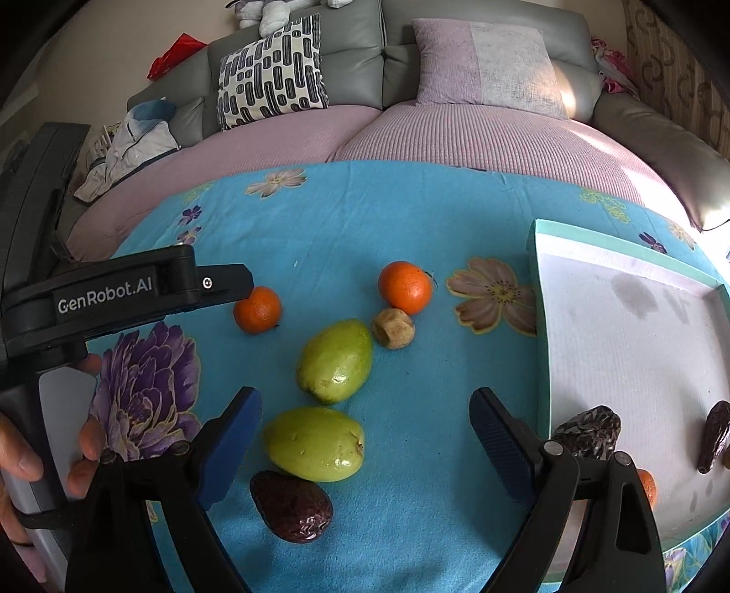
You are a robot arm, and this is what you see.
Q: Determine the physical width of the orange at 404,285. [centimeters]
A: About 3.5 cm
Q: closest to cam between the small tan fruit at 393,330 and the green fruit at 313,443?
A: The green fruit
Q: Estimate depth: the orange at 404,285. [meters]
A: About 0.167 m
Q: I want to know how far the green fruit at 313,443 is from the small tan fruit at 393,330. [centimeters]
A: About 7.7 cm
